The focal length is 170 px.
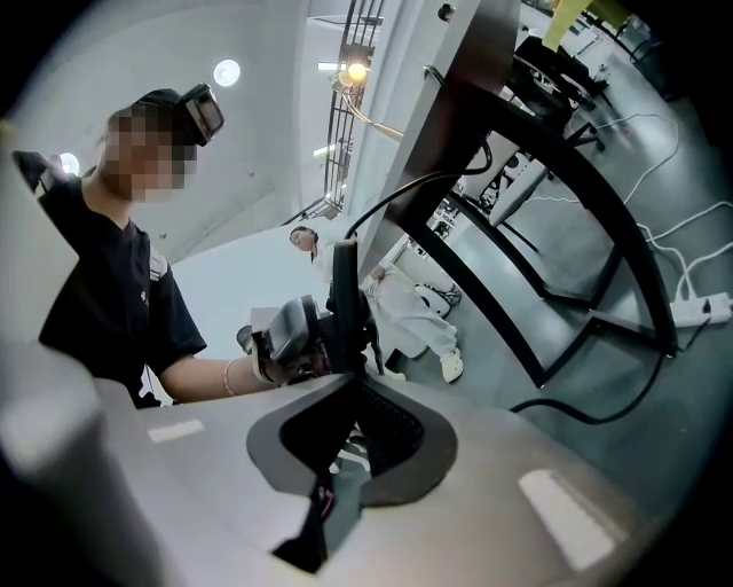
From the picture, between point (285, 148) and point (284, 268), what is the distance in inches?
171.22

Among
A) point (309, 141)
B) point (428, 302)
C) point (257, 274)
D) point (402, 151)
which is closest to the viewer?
point (402, 151)

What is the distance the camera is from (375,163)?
3.173 metres

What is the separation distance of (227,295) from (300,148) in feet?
15.595

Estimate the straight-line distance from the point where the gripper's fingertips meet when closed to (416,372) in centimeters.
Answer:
148.7

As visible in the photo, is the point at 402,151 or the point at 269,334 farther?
the point at 402,151

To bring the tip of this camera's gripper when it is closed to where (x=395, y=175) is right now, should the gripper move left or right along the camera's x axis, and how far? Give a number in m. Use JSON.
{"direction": "right", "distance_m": 0.046}

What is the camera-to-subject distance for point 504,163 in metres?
0.700

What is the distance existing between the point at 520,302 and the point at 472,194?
2.220 ft

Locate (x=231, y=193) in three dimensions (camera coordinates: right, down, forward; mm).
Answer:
(-3723, -2766, 3898)

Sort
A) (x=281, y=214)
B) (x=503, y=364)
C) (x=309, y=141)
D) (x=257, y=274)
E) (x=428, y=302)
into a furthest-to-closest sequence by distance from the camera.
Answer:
(x=281, y=214)
(x=309, y=141)
(x=257, y=274)
(x=428, y=302)
(x=503, y=364)

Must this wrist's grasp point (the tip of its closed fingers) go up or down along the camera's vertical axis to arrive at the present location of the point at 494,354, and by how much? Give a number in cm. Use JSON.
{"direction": "down", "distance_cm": 29.9}

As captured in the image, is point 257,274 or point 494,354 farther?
point 257,274

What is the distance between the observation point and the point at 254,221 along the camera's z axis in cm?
536.5

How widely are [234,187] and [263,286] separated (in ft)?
13.969

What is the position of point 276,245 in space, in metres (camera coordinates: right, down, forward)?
(-1.104, -0.566, 2.080)

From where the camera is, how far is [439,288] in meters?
1.646

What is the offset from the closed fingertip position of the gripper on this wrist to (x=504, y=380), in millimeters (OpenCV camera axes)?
(665, 365, 505)

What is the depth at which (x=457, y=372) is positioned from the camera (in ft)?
3.148

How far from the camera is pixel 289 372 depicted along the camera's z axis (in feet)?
0.557

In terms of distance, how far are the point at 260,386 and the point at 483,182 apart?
4.287 ft

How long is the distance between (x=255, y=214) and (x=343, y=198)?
316.6cm

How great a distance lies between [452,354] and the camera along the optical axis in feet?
3.562

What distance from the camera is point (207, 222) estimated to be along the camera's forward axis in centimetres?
389.5

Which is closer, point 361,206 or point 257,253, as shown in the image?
point 257,253

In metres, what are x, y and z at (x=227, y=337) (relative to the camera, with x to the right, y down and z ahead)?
(-1.379, 0.494, 1.484)

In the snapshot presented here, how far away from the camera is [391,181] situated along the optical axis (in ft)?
0.604
